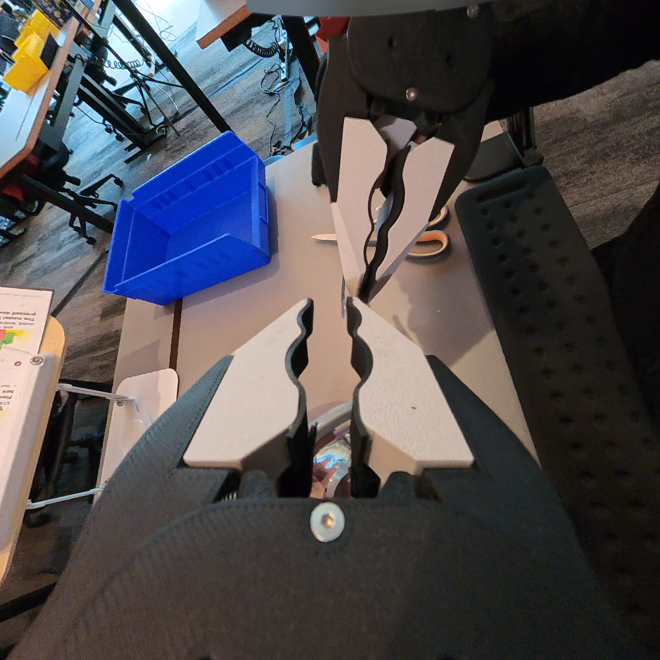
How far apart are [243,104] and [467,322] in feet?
8.575

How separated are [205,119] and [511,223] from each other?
2.831 meters

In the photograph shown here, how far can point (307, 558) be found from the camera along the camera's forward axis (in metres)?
0.045

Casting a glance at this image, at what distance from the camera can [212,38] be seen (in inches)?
44.00

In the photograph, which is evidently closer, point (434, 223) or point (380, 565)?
point (380, 565)

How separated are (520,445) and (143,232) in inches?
27.46

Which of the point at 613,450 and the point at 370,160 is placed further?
the point at 613,450

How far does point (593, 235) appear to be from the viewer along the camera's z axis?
94.9 cm

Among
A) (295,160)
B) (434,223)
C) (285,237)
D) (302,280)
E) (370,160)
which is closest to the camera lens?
(370,160)

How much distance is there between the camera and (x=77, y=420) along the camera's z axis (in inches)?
73.23

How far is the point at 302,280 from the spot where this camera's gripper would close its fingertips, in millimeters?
293

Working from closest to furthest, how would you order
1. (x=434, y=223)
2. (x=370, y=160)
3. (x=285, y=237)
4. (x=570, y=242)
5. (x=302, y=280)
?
(x=370, y=160)
(x=570, y=242)
(x=434, y=223)
(x=302, y=280)
(x=285, y=237)

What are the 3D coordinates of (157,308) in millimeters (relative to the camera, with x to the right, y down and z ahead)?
(-352, -44, 566)

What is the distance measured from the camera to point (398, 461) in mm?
64

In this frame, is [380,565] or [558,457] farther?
[558,457]

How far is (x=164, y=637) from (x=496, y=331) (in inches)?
13.16

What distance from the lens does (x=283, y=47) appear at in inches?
78.95

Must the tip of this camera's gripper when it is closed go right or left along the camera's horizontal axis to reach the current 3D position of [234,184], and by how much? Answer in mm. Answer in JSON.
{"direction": "left", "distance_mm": 184}

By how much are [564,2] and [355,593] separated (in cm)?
34.4

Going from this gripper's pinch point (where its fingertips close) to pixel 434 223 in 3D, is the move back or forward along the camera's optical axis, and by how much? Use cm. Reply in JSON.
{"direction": "forward", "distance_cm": 20.6}

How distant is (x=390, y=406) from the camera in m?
0.076

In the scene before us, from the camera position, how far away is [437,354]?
32.3 cm

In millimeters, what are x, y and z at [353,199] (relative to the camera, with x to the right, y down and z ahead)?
(13, -74, 157)

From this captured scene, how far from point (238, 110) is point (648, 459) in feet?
9.105

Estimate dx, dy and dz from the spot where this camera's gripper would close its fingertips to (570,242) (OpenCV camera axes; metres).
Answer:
(0.245, -0.074, 0.130)

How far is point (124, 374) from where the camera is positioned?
550 mm

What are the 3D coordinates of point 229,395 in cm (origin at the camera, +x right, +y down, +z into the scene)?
(-2.9, 1.9, 7.9)
